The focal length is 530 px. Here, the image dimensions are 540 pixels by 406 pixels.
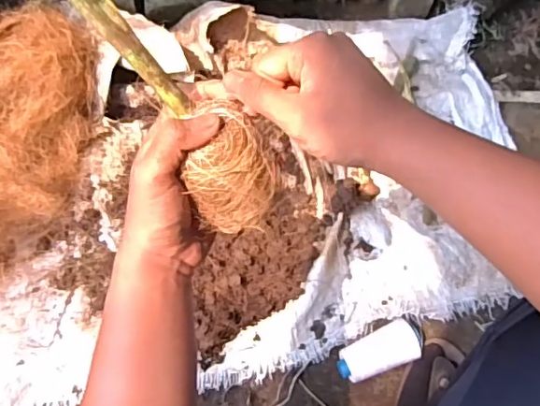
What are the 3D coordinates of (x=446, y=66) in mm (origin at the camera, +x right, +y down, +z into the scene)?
(314, -243, 953)

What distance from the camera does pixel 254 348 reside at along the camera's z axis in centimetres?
75.3

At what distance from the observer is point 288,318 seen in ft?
2.510

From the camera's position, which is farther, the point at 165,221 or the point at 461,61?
the point at 461,61

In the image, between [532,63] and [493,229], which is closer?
[493,229]

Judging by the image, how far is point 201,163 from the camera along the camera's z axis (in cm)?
35.8

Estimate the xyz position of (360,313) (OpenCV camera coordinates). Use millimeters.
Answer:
(132, 162, 780)

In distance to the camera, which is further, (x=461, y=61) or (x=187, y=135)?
(x=461, y=61)

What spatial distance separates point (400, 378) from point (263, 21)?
59.8 cm

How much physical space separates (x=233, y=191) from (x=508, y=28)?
827mm

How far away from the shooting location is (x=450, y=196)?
32.8 cm

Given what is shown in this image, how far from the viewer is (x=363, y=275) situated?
81.6cm

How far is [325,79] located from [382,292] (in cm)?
52.1

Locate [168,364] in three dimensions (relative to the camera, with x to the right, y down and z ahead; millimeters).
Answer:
(-71, 112, 372)

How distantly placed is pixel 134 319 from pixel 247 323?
40.5 centimetres

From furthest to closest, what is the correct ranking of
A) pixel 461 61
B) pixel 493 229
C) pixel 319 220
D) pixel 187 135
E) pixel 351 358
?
pixel 461 61
pixel 319 220
pixel 351 358
pixel 187 135
pixel 493 229

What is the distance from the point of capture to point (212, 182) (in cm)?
36.6

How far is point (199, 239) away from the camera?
1.323 feet

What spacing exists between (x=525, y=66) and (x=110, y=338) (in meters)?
0.892

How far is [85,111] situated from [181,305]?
524 mm

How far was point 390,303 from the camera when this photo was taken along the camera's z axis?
0.781 metres

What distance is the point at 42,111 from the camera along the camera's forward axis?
0.769m

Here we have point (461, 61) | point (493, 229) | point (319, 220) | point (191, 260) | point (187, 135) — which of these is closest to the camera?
point (493, 229)
